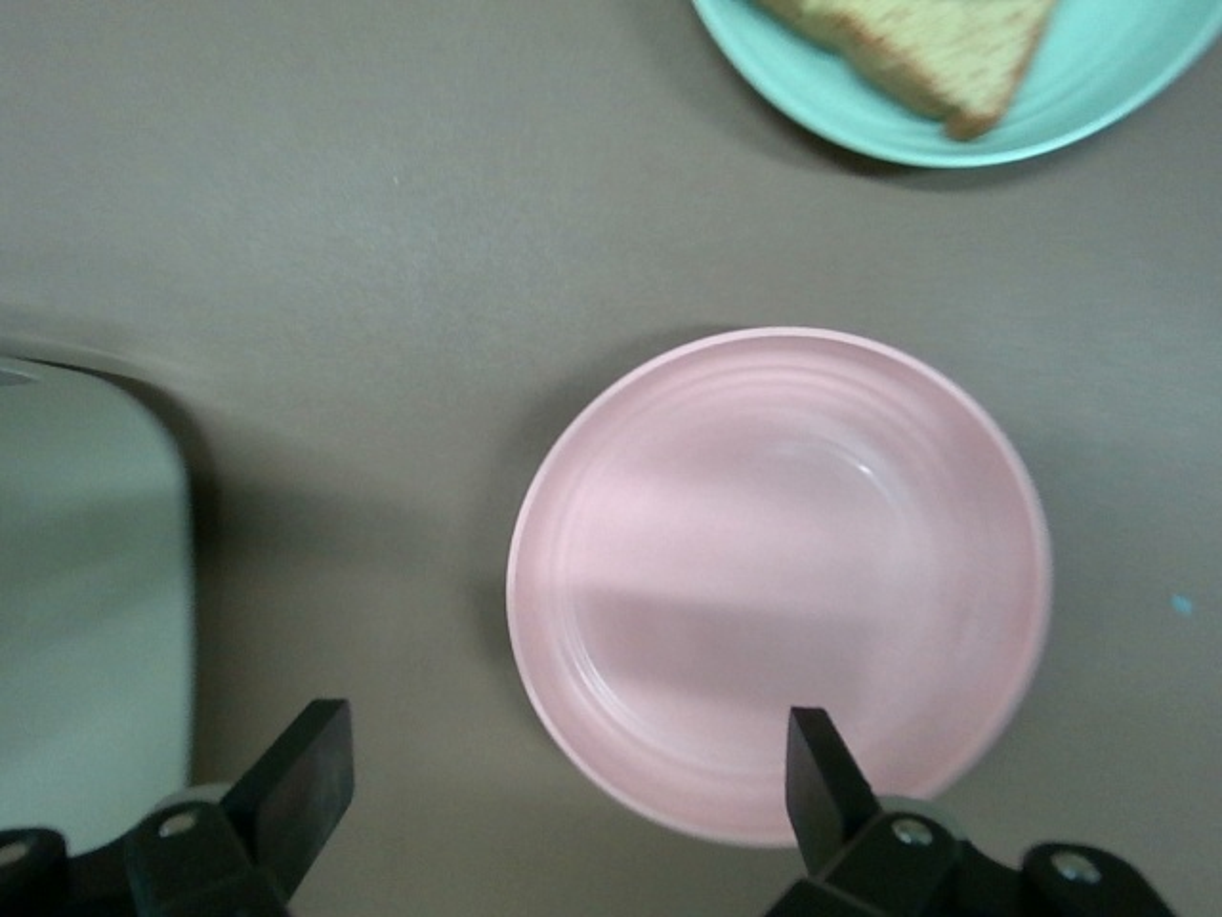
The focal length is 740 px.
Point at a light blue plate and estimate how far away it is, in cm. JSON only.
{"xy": [1110, 52], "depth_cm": 25.4}
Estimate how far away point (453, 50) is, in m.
0.263
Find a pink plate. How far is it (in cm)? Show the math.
Position in the image: (783, 520)
Edges: (519, 669), (1034, 492)
Size in the image = sqrt((1034 - 519)^2 + (669 - 492)^2) = 545 px
Real size ≈ 20.3 cm
Depth = focal length * real size / size in the image = 740 * 20.3 / 545 = 27.6 cm
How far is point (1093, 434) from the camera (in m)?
0.285
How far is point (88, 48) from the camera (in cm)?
26.3
